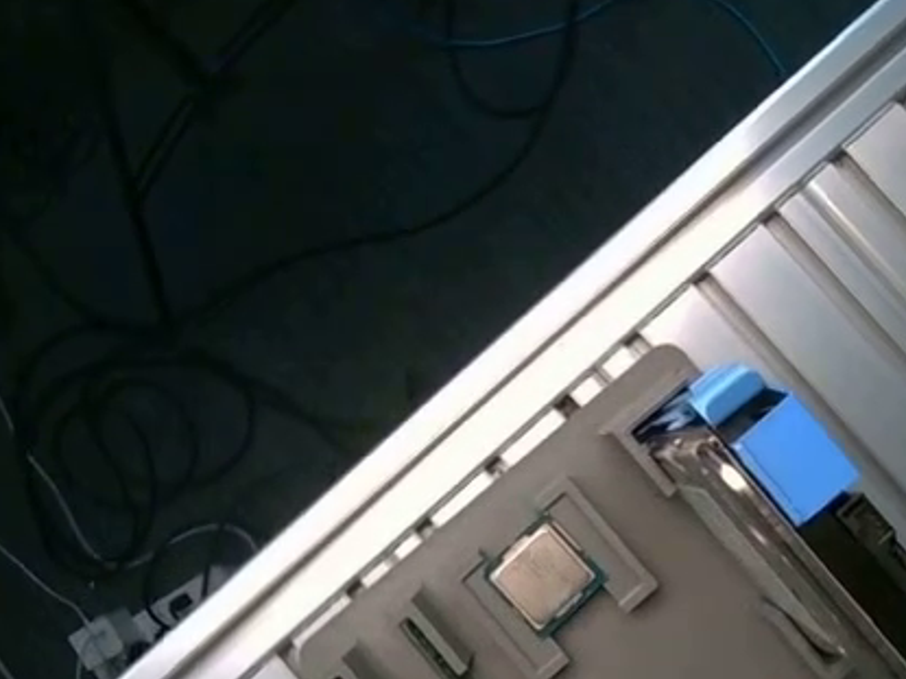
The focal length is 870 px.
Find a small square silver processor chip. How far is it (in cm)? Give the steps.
Location: (540, 575)
Opposite edges: (513, 544), (570, 604)
Span in pixels = √((570 - 513)² + (604 - 544)²) = 83 px
Physical span ≈ 3.4 cm
Depth = focal length · physical span / span in pixels = 870 · 3.4 / 83 = 35.6 cm
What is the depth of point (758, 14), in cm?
121.3
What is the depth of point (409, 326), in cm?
120.5
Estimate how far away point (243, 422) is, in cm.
121.0
